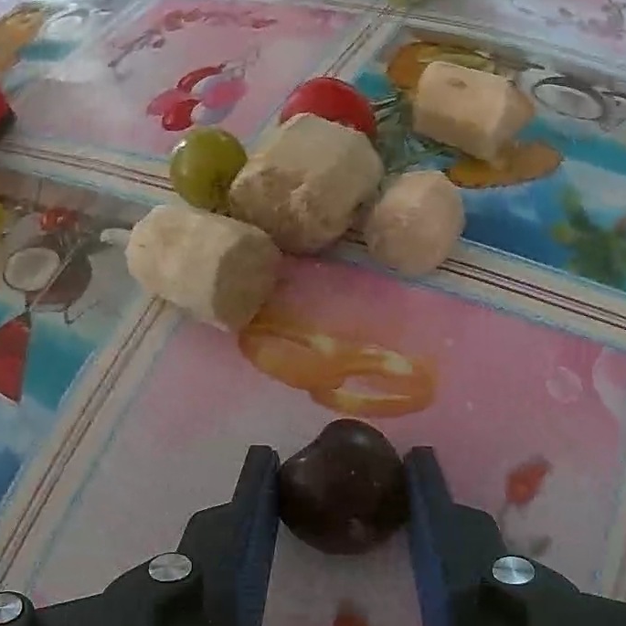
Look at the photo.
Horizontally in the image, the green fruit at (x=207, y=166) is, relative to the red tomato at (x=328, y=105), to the left.
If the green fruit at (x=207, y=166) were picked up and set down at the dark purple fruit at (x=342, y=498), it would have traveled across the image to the right.
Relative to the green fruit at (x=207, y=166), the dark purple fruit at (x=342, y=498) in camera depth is closer.
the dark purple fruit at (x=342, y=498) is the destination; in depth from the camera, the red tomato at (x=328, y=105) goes closer
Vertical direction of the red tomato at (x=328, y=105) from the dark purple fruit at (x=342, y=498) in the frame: up
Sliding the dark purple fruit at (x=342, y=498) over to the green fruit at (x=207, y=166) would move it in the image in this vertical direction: up.
